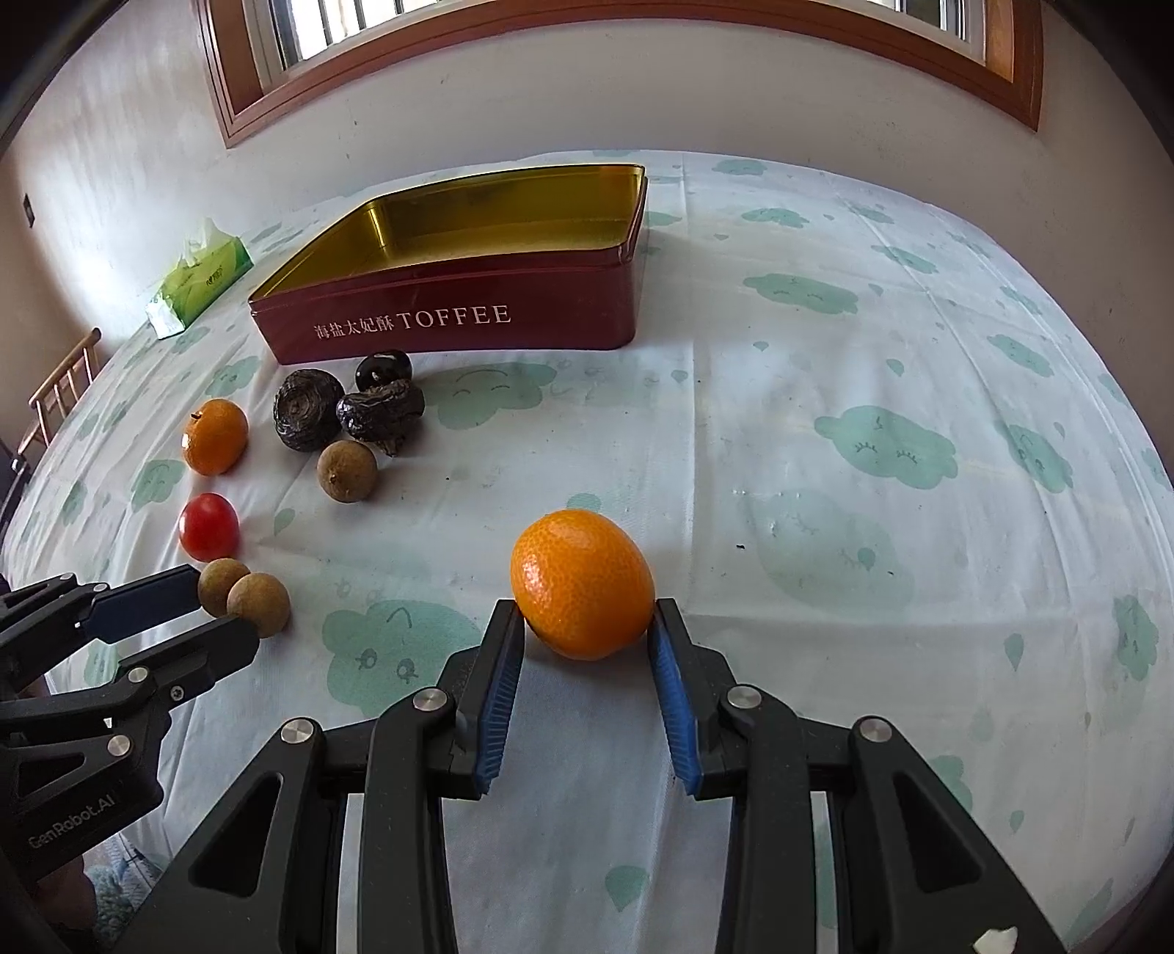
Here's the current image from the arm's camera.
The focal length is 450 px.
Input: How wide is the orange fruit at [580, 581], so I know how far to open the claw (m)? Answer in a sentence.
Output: The physical width of the orange fruit at [580, 581] comes out to 0.033 m.
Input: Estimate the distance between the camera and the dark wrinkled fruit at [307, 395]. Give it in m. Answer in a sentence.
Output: The camera is separated from the dark wrinkled fruit at [307, 395] by 0.174 m.
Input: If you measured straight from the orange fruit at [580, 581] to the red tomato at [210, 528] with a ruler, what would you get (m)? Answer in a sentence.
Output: As the crow flies, the orange fruit at [580, 581] to the red tomato at [210, 528] is 0.159 m.
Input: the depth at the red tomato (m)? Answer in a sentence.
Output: The z-distance from the camera to the red tomato is 0.140 m.
